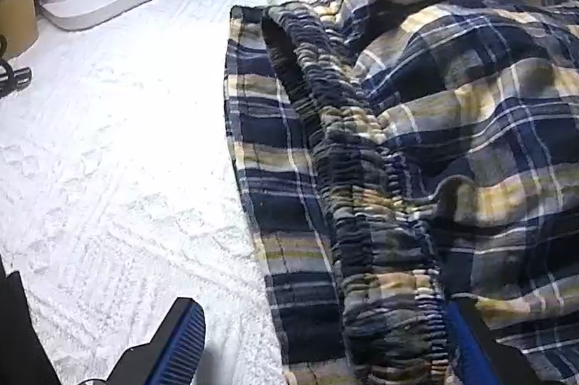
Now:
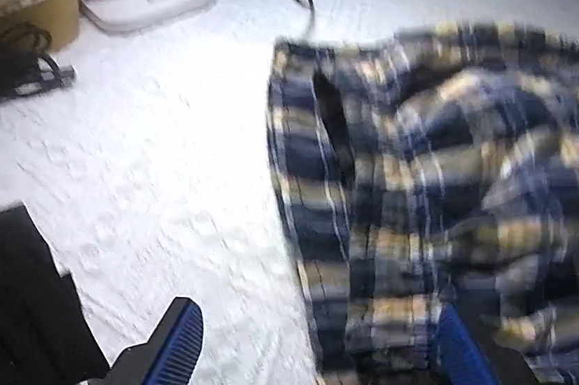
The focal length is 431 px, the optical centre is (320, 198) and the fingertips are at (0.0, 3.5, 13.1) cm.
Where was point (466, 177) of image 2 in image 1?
[443, 123]
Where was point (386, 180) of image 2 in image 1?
[357, 133]
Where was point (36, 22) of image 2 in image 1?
out of view
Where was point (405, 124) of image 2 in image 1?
[366, 67]
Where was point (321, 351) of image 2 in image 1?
[286, 337]
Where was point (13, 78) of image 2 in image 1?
out of view
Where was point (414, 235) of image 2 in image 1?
[397, 195]
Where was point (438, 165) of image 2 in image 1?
[409, 111]
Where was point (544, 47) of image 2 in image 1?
out of view
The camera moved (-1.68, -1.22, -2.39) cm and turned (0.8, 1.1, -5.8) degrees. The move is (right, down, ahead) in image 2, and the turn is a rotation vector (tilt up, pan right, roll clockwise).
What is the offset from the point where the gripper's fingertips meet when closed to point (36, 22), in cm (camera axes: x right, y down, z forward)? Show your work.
Same point in image 1: out of view, so can't triangulate
Estimated depth ≈ 22.4 cm
Right of the camera ≈ -18.9 cm
Down from the camera ≈ -11.7 cm
From the fingertips = (right, down, depth) − fingertips = (-18.9, -11.7, 22.4) − (0.0, 3.5, 13.1) = (-18.9, -15.2, 9.3) cm
Would closing now pinch that exact spot? no
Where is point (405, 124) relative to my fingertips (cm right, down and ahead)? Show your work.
Same point in image 1: (366, 67)
Lens distortion: small
With the camera's turn undone = (366, 67) rotated by (-0.8, -1.1, 5.8) degrees = (370, 79)
Disparity in y = 79 − 124 = -45 px
Pixels from centre = 79 − 198 = -119 px
Depth = (focal length × move down − pixels from centre × move ahead) ÷ disparity = (431 × (-1.22) − (-119) × (-2.39)) ÷ (-45) = (-525.82 − 284.41) ÷ (-45) = -810.23 ÷ (-45) = 18.0 cm
Right of the camera = (x − centre x) × depth ÷ focal length = (405 − 320) × 18.0 ÷ 431 = 3.5 cm
Down from the camera = (y − centre y) × depth ÷ focal length = (124 − 198) × 18.0 ÷ 431 = -3.1 cm
From the fingertips = (right, down, depth) − fingertips = (3.5, -3.1, 18.0) − (0.0, 3.5, 13.1) = (3.5, -6.6, 4.9) cm
Would closing now pinch that exact spot? no
